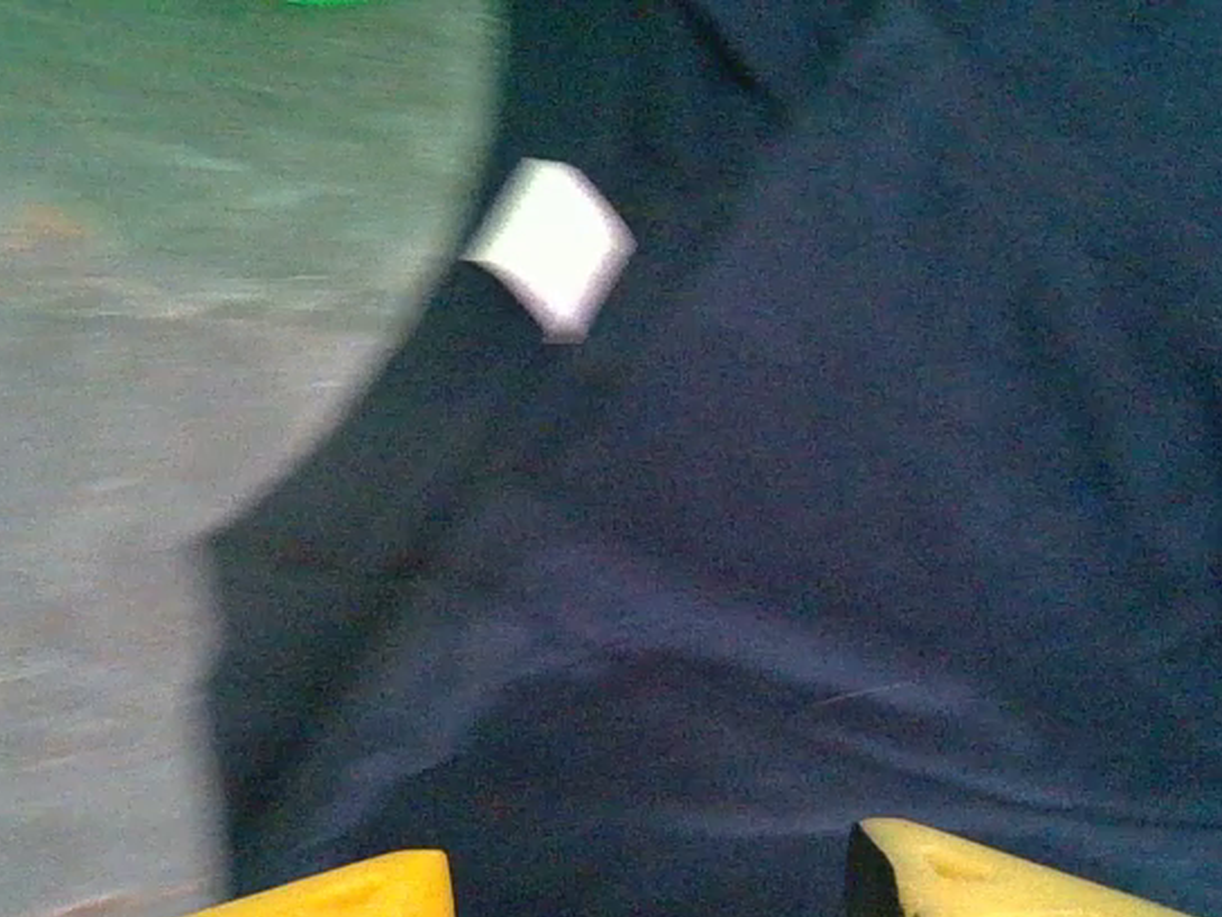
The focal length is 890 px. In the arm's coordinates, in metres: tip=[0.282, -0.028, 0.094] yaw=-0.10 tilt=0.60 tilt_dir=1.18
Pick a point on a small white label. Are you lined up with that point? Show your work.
Small white label: pixel (553, 241)
Spot straight below the gripper: (569, 766)
Gap right in the image ≈ -0.003 m
Gap up in the image ≈ 0.111 m
Image right, in the arm's axes = (cos(yaw), sin(yaw)) = (cos(-0.10), sin(-0.10)) = (0.995, -0.100)
Image up, in the arm's axes = (-sin(yaw), cos(yaw)) = (0.100, 0.995)
Move = gap right × image right + gap up × image up = -0.003 × (0.995, -0.100) + 0.111 × (0.100, 0.995) = (0.008, 0.111) m
Target = tip + move = (0.282, -0.028) + (0.008, 0.111) = (0.290, 0.083) m
Length of the move = √(0.008² + 0.111²) = 0.111 m
Lined up (within 0.02 m)? 0.111 ≥ 0.02, so no
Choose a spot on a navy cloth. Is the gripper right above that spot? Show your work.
Navy cloth: pixel (933, 500)
Spot straight below the gripper: (569, 766)
Gap right in the image ≈ 0.081 m
Gap up in the image ≈ 0.055 m
Image right, in the arm's axes = (cos(yaw), sin(yaw)) = (cos(-0.10), sin(-0.10)) = (0.995, -0.100)
Image up, in the arm's axes = (-sin(yaw), cos(yaw)) = (0.100, 0.995)
Move = gap right × image right + gap up × image up = 0.081 × (0.995, -0.100) + 0.055 × (0.100, 0.995) = (0.086, 0.047) m
Target = tip + move = (0.282, -0.028) + (0.086, 0.047) = (0.368, 0.019) m
Length of the move = √(0.086² + 0.047²) = 0.098 m
Lined up (within 0.02 m)? 0.098 ≥ 0.02, so no
